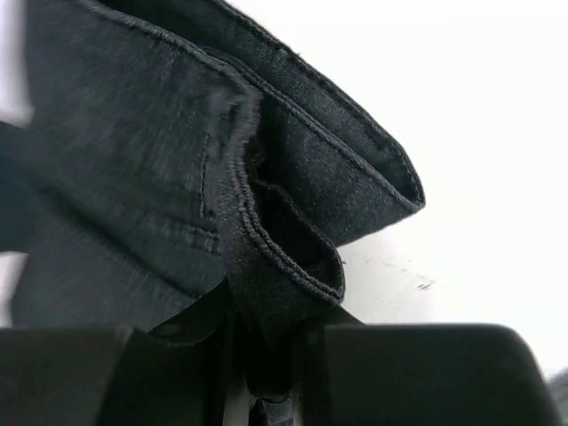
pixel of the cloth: (276, 257)
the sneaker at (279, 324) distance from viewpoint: Not in the image.
